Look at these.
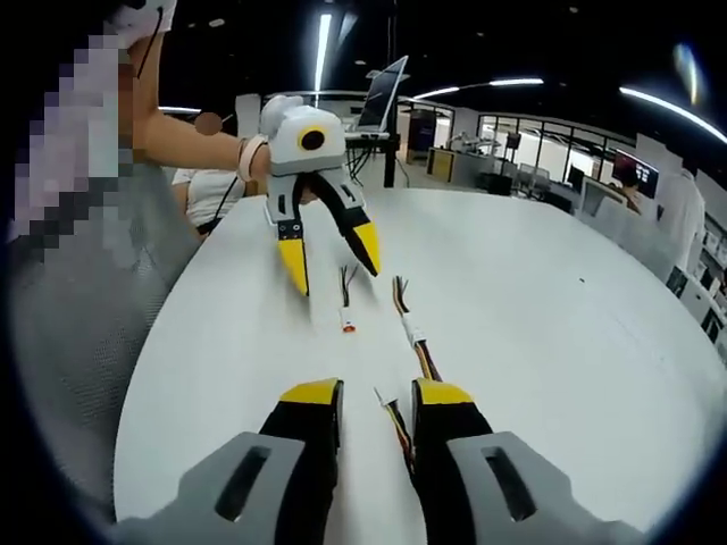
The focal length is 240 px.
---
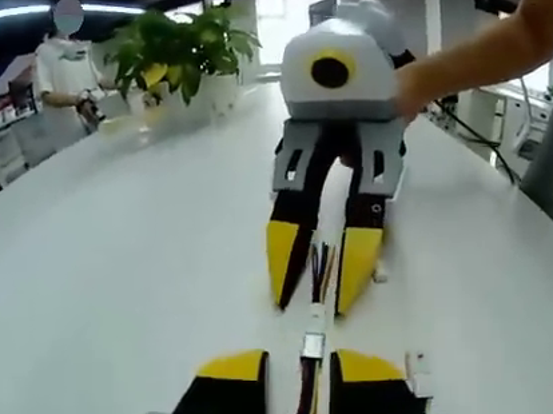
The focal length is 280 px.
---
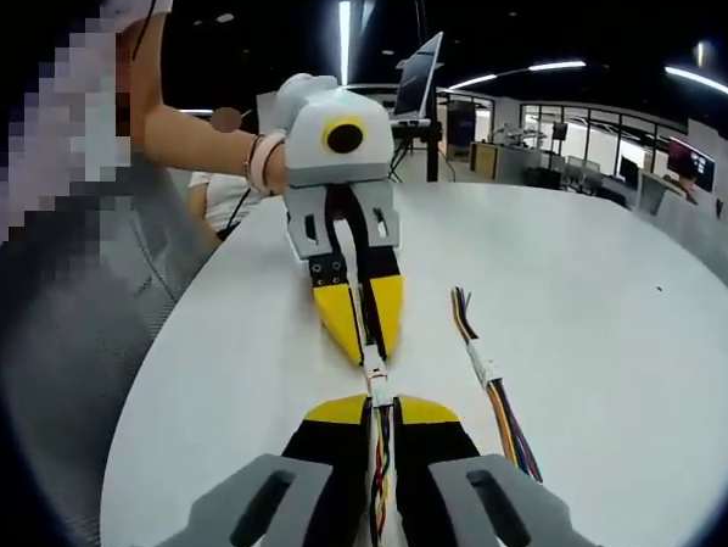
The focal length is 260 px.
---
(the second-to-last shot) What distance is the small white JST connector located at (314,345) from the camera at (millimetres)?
Approx. 126 millimetres
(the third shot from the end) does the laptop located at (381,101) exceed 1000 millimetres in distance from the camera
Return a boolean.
False
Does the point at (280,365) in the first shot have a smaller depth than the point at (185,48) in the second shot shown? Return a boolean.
True
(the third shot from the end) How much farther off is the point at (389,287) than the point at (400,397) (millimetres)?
Approx. 103 millimetres
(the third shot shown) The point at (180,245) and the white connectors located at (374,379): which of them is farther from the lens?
The point at (180,245)
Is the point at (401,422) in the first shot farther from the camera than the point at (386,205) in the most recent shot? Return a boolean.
False
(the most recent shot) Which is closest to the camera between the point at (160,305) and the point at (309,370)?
The point at (309,370)
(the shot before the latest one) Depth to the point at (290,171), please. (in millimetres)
Approx. 185 millimetres
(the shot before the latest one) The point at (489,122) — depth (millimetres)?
Approx. 2670 millimetres
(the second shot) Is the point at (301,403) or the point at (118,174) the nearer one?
The point at (301,403)
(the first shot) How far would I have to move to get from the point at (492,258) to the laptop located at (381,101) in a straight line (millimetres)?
Approx. 542 millimetres
